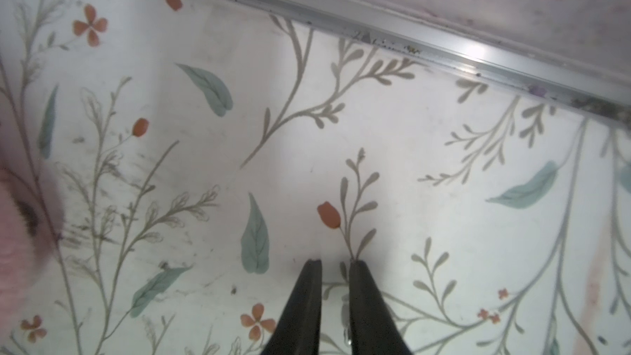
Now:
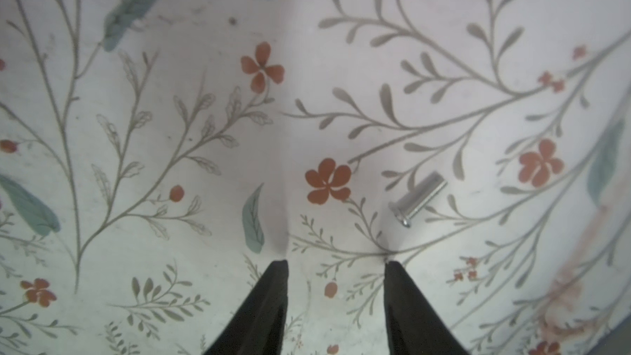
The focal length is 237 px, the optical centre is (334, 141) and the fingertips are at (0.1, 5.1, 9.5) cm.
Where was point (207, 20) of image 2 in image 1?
[214, 292]
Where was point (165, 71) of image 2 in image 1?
[180, 329]
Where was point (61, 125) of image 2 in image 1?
out of view
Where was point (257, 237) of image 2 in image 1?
out of view
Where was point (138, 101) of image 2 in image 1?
[154, 353]
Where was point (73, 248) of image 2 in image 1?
out of view
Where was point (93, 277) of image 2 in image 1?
out of view
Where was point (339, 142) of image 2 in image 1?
out of view
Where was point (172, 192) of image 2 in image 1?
out of view
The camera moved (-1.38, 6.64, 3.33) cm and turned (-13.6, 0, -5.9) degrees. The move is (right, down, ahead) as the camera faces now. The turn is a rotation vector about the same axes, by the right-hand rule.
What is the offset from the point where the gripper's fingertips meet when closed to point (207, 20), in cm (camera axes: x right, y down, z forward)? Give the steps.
Match in image 1: (214, 292)
Lens distortion: small, but non-square pixels can throw off triangulation
Estimated depth ≈ 7.9 cm
Right of the camera ≈ -4.2 cm
Down from the camera ≈ -3.7 cm
From the fingertips = (right, down, depth) - fingertips = (-4.2, -3.7, 7.9) - (0.1, 5.1, 9.5) = (-4.3, -8.8, -1.6) cm
Between the fingers? no
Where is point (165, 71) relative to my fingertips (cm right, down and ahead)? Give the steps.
Match in image 1: (180, 329)
Lens distortion: small, but non-square pixels can throw off triangulation
Estimated depth ≈ 8.5 cm
Right of the camera ≈ -6.0 cm
Down from the camera ≈ -2.3 cm
From the fingertips = (right, down, depth) - fingertips = (-6.0, -2.3, 8.5) - (0.1, 5.1, 9.5) = (-6.1, -7.4, -1.0) cm
Between the fingers? no
